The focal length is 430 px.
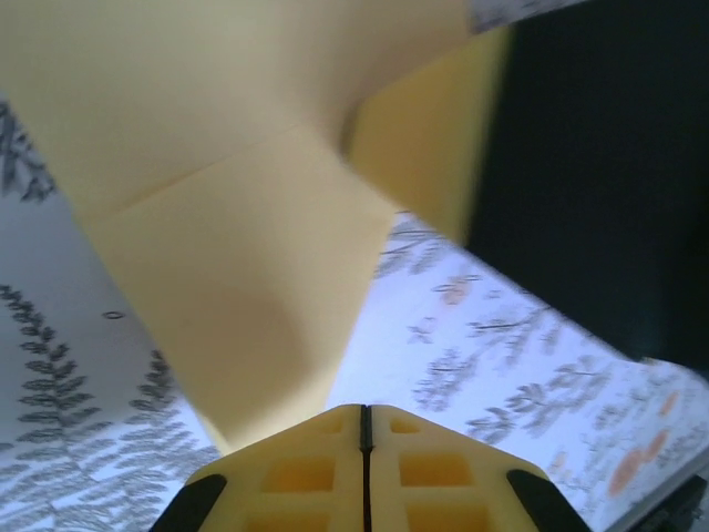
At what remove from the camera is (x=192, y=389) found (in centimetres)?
9.9

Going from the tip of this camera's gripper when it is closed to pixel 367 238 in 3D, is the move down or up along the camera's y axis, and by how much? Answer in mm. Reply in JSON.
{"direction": "up", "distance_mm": 42}

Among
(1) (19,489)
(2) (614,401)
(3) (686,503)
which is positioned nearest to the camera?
(1) (19,489)

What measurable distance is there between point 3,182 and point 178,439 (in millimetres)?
65

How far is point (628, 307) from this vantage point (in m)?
0.064

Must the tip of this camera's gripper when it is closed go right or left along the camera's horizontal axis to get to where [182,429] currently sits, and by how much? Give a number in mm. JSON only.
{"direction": "left", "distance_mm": 43}

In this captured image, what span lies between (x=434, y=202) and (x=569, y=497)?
0.253m

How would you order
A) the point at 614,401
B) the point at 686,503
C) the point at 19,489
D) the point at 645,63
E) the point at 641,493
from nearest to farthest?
the point at 645,63
the point at 19,489
the point at 614,401
the point at 641,493
the point at 686,503

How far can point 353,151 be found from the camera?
0.318 ft

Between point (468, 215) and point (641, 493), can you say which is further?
point (641, 493)

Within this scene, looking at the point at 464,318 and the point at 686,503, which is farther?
the point at 686,503

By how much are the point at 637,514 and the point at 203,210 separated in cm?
41.9

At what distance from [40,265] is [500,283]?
128 mm

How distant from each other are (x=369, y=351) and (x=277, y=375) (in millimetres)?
28

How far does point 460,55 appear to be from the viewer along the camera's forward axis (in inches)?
2.76

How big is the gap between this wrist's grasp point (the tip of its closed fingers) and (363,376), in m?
0.034

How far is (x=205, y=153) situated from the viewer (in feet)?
0.279

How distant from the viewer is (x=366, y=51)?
0.316 feet

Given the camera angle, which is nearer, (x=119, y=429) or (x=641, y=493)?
(x=119, y=429)

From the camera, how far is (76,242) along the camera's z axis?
78mm

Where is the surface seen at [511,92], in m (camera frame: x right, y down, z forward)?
(0.024, -0.027, 0.066)

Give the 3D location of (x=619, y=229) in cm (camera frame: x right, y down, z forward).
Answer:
(3.9, -0.5, 6.3)

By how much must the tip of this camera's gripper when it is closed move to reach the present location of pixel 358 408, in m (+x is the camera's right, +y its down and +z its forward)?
(-0.002, -0.006, -0.007)

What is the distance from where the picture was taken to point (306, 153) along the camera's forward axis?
3.79 inches

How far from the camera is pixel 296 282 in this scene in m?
0.105

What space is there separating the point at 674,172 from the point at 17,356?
11.3cm

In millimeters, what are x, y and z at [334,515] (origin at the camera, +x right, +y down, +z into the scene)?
(-3, 31, 54)
